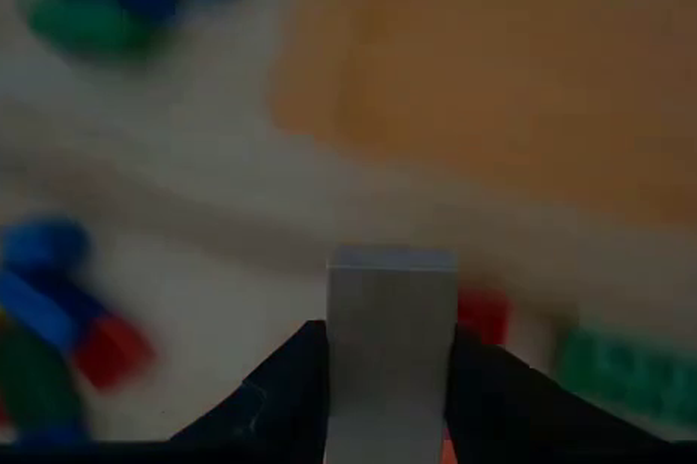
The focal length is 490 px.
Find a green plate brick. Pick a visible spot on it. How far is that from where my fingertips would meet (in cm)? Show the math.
Where the fingertips would meet: at (390, 341), depth ≈ 10.9 cm
Green plate brick: at (30, 374), depth ≈ 28.5 cm
Forward = object depth - fingertip depth = 28.5 - 10.9 = 17.6 cm
Right of the fingertips ≈ -19.5 cm
Down from the fingertips ≈ 5.0 cm
Total distance = √(forward² + right² + down²) = √(17.6² + (-19.5)² + 5.0²) = 26.7 cm
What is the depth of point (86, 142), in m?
0.30
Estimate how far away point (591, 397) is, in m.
0.22
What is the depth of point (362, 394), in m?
0.10
